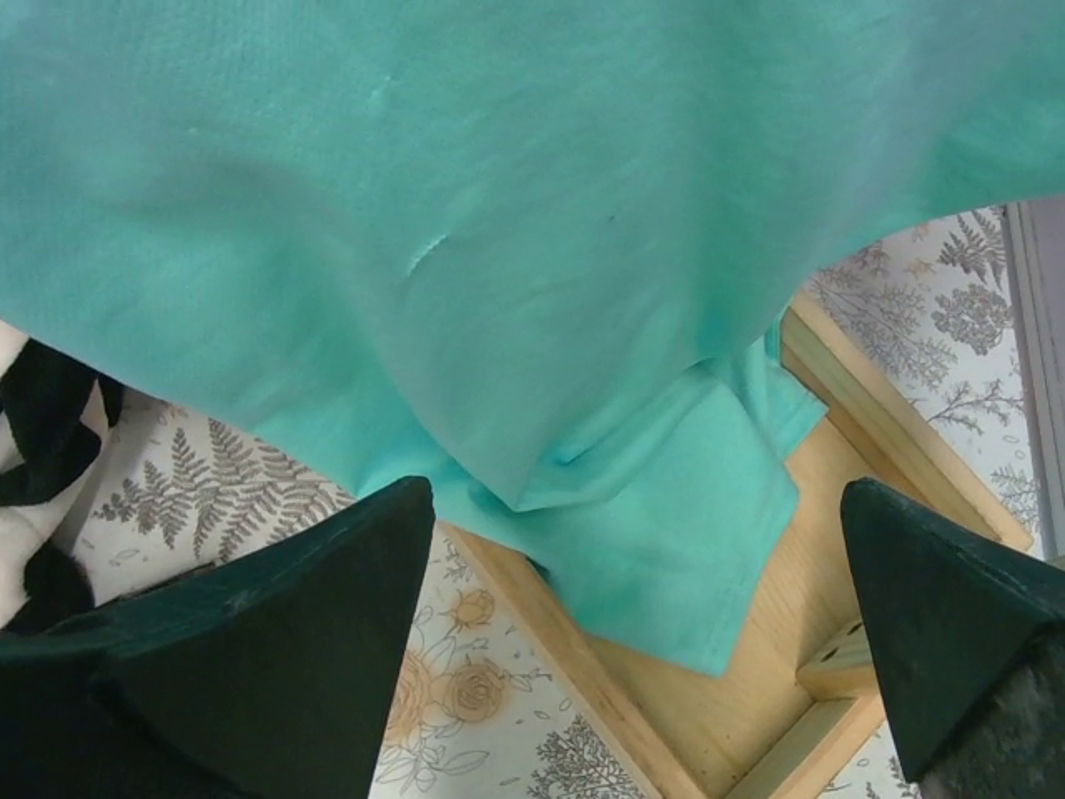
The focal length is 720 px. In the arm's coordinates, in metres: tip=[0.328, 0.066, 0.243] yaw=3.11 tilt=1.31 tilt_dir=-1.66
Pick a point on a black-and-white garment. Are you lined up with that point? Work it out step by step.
Black-and-white garment: pixel (24, 406)
Where the gripper would land if lowered straight down: (554, 623)
Gap right in the picture ~ -0.215 m
Gap up in the picture ~ 0.073 m
Picture right, in the arm's axes = (cos(yaw), sin(yaw)) = (cos(3.11), sin(3.11)) = (-1.000, 0.032)
Picture up, in the arm's axes = (-sin(yaw), cos(yaw)) = (-0.032, -1.000)
Move = gap right * picture right + gap up * picture up = -0.215 * (-1.000, 0.032) + 0.073 * (-0.032, -1.000) = (0.213, -0.080) m
Goal = tip + move = (0.328, 0.066) + (0.213, -0.080) = (0.541, -0.014) m
Distance to move = sqrt(0.213**2 + (-0.080)**2) = 0.228 m
Lined up (within 0.02 m)? 0.228 >= 0.02, so no
